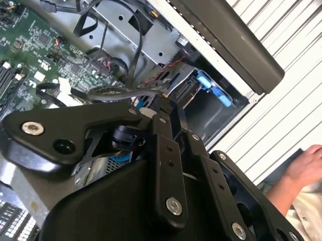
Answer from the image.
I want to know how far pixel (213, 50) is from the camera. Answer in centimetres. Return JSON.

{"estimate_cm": 18}

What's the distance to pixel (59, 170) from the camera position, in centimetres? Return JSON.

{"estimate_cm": 6}

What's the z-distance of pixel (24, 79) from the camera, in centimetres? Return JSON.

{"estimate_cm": 31}

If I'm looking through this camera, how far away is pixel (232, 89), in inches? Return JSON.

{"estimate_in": 8}

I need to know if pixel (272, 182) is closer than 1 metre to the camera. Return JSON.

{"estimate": true}

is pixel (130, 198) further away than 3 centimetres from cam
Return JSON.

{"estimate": true}

